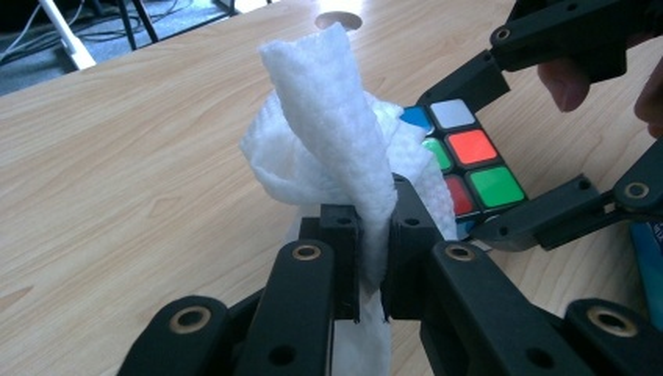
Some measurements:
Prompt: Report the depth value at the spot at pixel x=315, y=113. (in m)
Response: 0.072

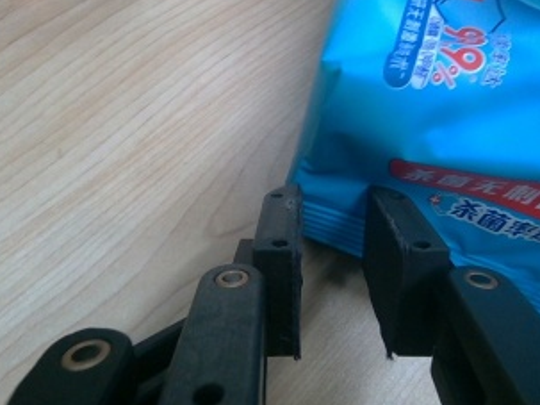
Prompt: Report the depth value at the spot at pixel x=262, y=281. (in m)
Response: 0.071

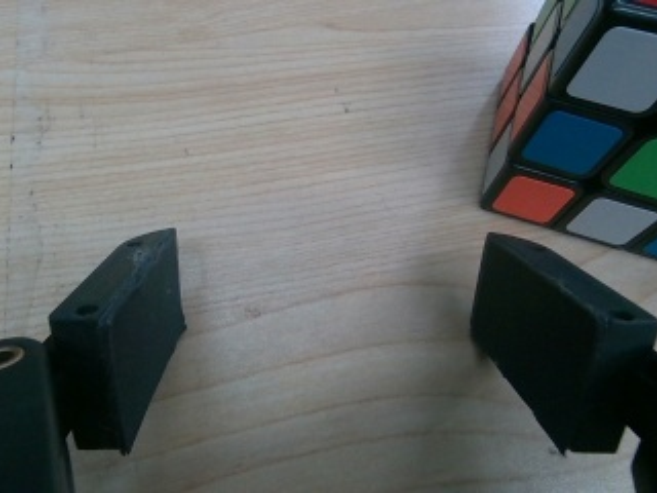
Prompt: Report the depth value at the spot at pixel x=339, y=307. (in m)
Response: 0.106

